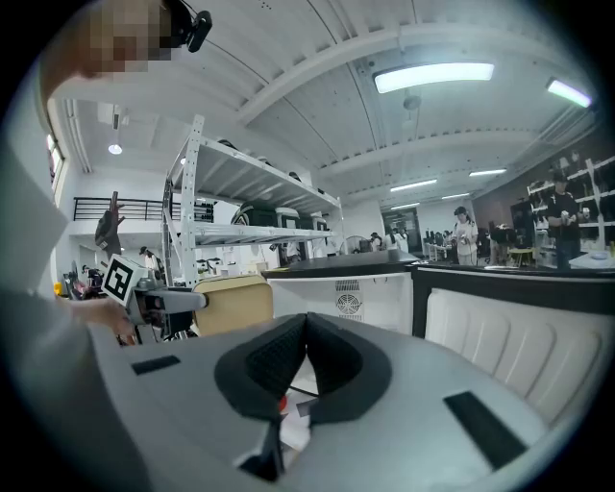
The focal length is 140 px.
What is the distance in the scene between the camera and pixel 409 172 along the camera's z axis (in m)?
2.973

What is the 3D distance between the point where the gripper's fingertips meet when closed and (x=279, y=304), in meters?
0.373

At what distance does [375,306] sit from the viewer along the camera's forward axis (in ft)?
1.515

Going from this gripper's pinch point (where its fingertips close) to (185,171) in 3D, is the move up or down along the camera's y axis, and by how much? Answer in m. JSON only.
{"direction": "up", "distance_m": 0.341}

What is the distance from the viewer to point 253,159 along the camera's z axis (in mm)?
763

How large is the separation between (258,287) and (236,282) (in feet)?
0.141

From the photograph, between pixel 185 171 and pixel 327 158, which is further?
pixel 327 158

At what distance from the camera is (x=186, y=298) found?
183 millimetres

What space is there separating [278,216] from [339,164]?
2.169 m

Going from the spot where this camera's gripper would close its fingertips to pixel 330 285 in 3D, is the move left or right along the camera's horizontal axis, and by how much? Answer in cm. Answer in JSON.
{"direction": "right", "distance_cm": 9.4}

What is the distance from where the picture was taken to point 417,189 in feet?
11.966

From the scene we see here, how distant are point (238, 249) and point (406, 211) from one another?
228.91 inches

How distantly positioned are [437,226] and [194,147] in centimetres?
550.0

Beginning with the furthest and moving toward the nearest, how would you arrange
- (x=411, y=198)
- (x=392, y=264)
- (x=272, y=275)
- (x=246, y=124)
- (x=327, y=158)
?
(x=411, y=198), (x=327, y=158), (x=246, y=124), (x=272, y=275), (x=392, y=264)

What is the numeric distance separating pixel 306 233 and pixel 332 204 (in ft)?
2.907

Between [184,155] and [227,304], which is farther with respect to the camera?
[184,155]

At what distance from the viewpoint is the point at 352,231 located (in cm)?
483.3

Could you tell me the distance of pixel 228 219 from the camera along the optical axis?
17.366 ft

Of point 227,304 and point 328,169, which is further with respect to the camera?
point 328,169

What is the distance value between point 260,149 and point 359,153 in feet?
5.815

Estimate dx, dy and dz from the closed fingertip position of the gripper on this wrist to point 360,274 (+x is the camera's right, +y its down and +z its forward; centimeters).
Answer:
(12.1, 1.4, 19.1)

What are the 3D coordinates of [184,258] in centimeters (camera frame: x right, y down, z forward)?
(-44.5, 5.7, 43.3)

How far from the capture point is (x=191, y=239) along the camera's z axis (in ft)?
1.510

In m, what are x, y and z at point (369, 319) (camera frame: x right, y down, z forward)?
(0.225, 0.278, 0.468)

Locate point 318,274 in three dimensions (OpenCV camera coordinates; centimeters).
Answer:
(2.6, 7.5, 34.4)

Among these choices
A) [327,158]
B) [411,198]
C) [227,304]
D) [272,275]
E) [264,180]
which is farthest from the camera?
[411,198]

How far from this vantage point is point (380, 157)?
224.5cm
